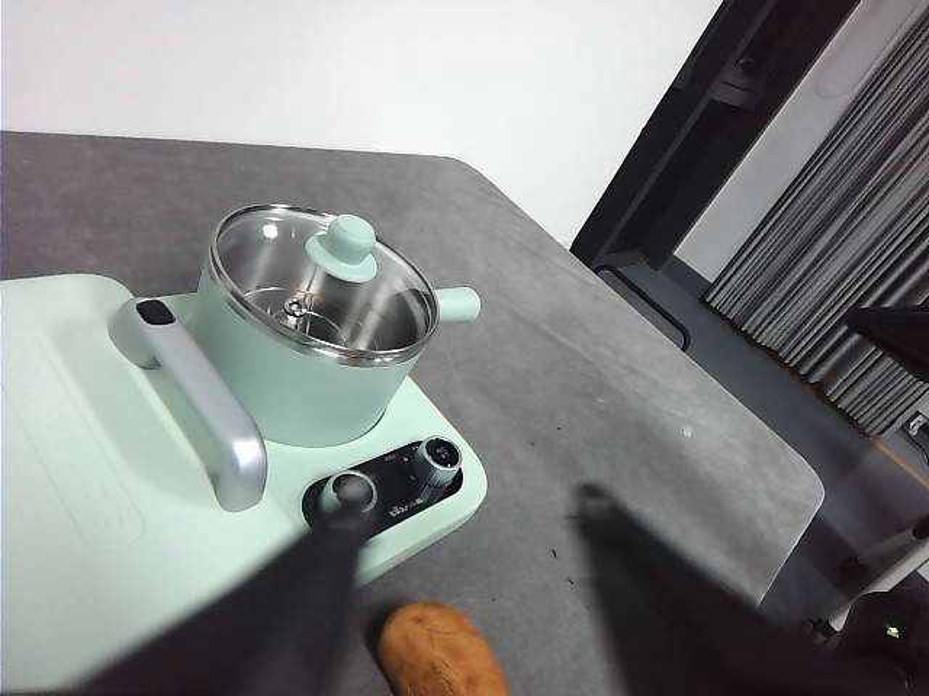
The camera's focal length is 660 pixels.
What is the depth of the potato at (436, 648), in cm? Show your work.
Physical span ≈ 7.0 cm
Edges: (376, 648), (489, 648)
Span in pixels = 489 - 376 = 113 px
Distance = focal length × physical span / span in pixels = 660 × 7.0 / 113 = 40.9 cm
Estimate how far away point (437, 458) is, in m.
0.478
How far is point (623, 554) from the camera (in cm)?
9.3
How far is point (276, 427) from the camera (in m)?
0.431
